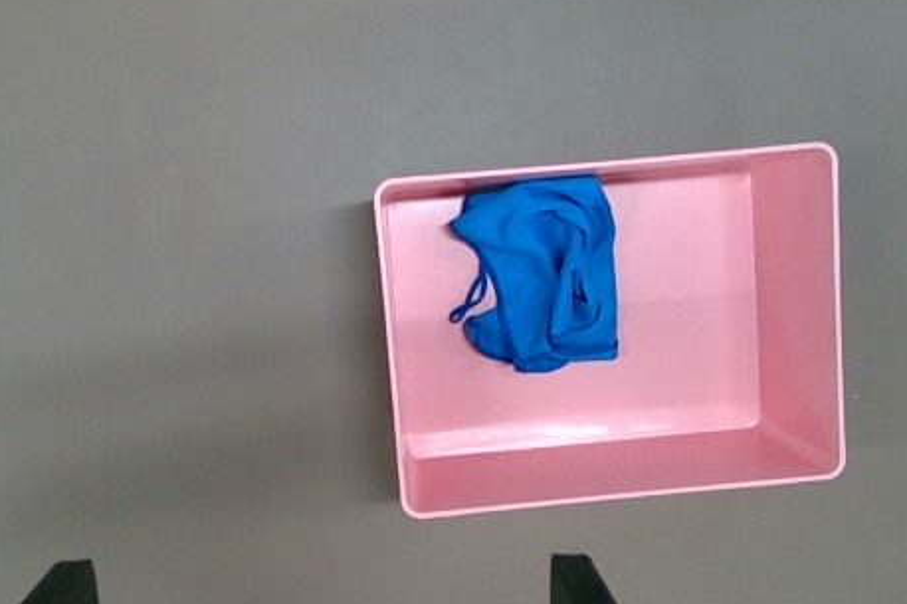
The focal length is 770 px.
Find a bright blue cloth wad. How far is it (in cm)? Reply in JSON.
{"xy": [539, 234], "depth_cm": 58.9}
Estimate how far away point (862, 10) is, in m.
0.616
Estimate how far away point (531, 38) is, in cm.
61.6
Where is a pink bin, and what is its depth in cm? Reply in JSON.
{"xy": [719, 393], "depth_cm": 64.9}
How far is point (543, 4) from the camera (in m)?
0.613
